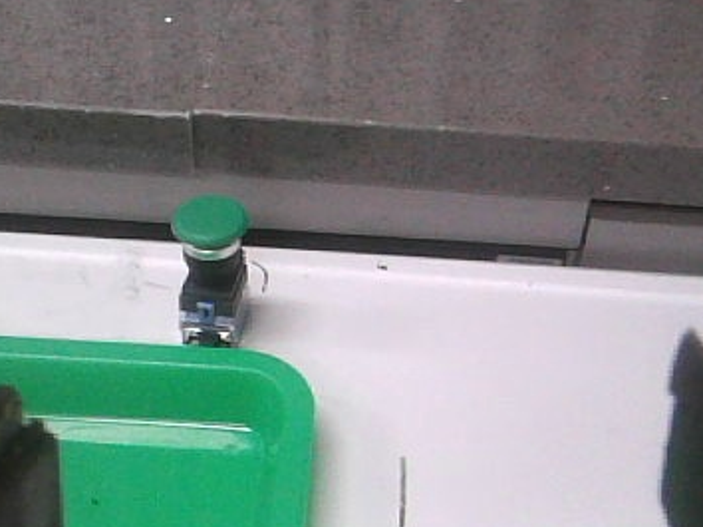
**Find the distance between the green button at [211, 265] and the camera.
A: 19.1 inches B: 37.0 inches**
A

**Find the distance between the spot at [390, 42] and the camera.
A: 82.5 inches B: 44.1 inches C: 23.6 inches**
C

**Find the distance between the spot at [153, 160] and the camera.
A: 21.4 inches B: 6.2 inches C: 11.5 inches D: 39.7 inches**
A

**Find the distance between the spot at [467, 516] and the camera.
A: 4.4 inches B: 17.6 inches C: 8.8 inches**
B

